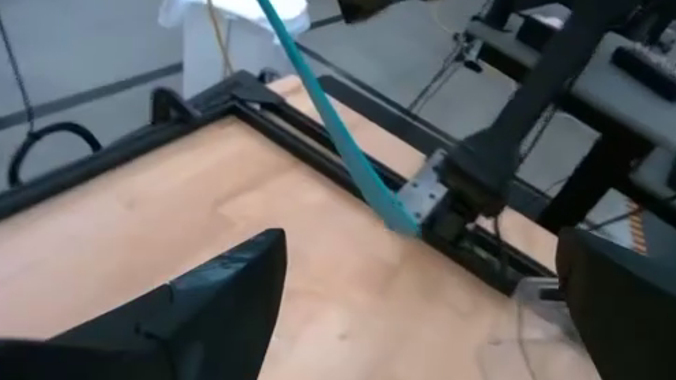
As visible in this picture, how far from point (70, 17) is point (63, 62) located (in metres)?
0.425

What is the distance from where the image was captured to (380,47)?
2.908m

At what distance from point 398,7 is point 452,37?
528 millimetres

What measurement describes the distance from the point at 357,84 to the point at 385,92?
6.69 inches

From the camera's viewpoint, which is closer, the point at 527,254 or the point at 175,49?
the point at 527,254

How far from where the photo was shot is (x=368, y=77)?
2577 mm

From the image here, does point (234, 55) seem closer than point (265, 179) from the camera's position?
No

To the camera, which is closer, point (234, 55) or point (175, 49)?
point (234, 55)

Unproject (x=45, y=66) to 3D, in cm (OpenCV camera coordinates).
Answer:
(-124.6, -53.2, 197.6)

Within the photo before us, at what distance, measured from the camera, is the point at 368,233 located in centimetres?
57.9

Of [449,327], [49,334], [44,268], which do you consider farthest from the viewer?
[449,327]

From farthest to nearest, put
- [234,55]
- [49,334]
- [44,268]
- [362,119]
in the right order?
[234,55] > [362,119] > [44,268] > [49,334]

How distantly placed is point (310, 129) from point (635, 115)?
1.970ft

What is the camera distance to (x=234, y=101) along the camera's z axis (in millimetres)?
672

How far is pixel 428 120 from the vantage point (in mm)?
2407

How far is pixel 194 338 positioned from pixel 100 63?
235.0 cm

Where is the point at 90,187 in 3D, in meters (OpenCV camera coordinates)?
(-0.276, -0.003, 0.520)

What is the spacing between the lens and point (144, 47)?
7.419 ft

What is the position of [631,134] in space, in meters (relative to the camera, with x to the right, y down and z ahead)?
(0.537, -0.101, 0.758)

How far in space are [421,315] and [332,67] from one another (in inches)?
87.01

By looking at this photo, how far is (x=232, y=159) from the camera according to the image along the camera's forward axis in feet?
2.008

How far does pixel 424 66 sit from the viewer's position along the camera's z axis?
9.445 ft

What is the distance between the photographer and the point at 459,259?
0.572m
